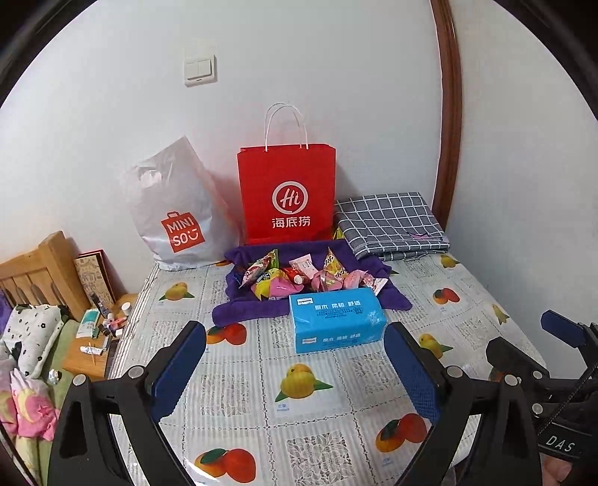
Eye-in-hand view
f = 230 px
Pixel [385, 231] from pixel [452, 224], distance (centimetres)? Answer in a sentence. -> A straight line from pixel [385, 231] to pixel [452, 224] would be 37.2 centimetres long.
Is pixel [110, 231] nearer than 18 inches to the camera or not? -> nope
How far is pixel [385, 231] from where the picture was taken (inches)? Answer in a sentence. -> The distance between the lens and pixel [385, 231] is 23.7 inches.
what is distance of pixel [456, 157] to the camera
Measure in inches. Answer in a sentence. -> Relative to the camera, pixel [456, 157] sits at a depth of 24.0 inches.
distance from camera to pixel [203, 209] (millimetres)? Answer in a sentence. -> In this image, the depth of pixel [203, 209] is roughly 478 millimetres.
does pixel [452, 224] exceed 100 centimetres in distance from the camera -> nope
